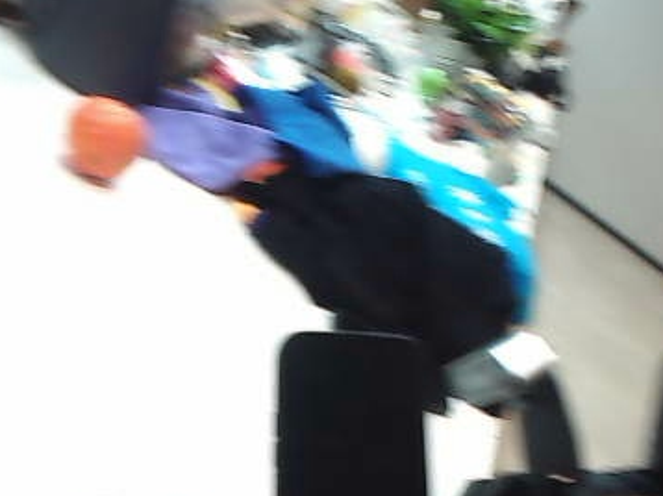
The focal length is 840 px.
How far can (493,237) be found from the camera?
120.2cm

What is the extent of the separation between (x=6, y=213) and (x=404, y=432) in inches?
18.77

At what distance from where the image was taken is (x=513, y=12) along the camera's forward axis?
199.4 centimetres

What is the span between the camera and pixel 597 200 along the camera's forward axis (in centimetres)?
412.9

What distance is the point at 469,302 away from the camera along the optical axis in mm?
957

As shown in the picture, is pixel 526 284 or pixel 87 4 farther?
pixel 526 284

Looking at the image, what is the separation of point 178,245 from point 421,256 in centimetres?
27.1

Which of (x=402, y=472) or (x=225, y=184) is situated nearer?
(x=402, y=472)

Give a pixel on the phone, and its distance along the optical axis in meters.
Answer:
(347, 450), 0.407 meters

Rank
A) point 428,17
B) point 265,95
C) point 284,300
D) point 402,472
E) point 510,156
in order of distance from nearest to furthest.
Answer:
point 402,472
point 284,300
point 265,95
point 510,156
point 428,17

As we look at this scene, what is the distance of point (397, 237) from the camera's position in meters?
0.959

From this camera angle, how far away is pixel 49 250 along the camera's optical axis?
29.15 inches

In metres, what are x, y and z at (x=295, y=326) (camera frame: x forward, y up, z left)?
(0.854, -0.080, 0.036)

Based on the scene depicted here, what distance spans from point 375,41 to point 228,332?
1.120m

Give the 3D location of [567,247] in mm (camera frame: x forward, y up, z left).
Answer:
(4001, 6, -1145)

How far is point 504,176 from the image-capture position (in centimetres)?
153.9

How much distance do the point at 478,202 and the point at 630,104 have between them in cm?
296.4

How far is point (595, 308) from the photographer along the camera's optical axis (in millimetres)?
3525
